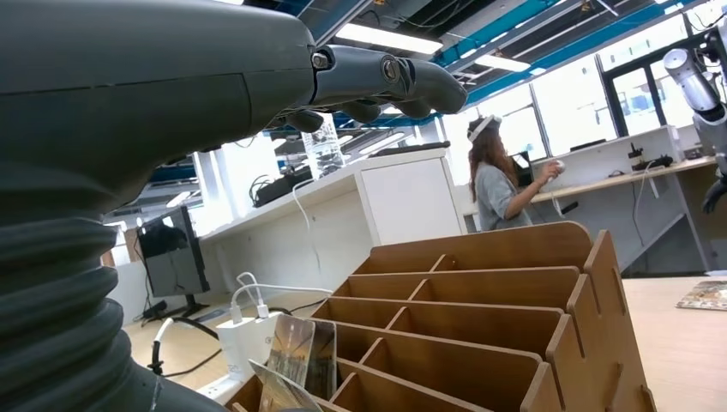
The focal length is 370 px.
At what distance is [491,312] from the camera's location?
0.641 ft

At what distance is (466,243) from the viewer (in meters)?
0.26

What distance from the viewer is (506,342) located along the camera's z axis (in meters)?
0.19
